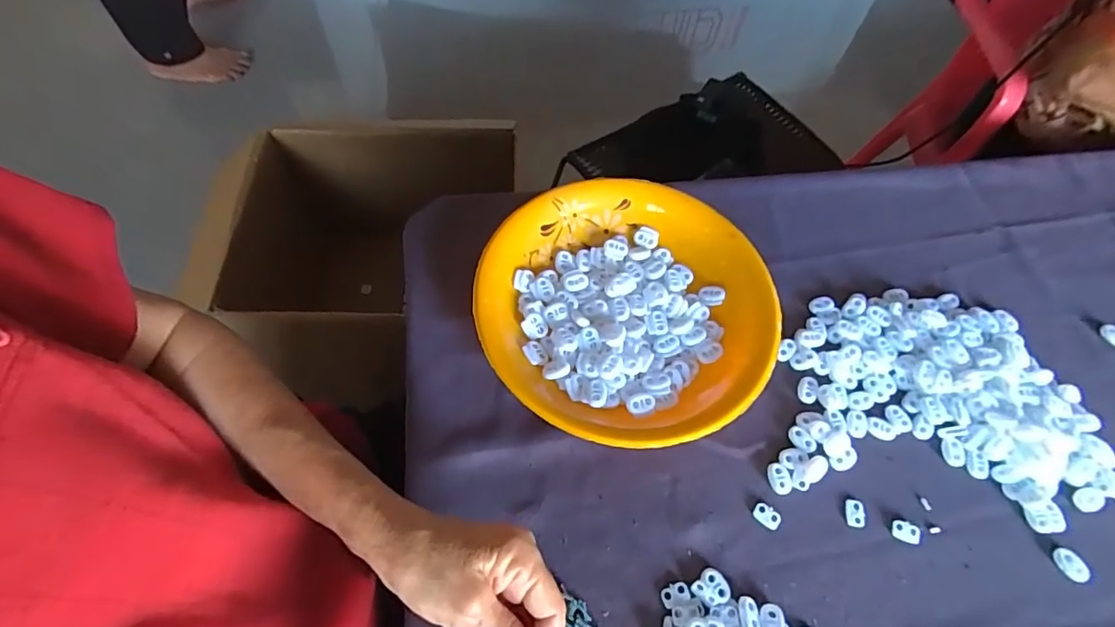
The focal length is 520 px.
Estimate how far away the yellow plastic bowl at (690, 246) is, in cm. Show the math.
Opposite edges: (473, 312), (782, 312)
Real size ≈ 25.7 cm
Size in pixels = 782 - 473 = 309 px
Distance from the camera = focal length * real size / size in pixels = 520 * 25.7 / 309 = 43.2 cm
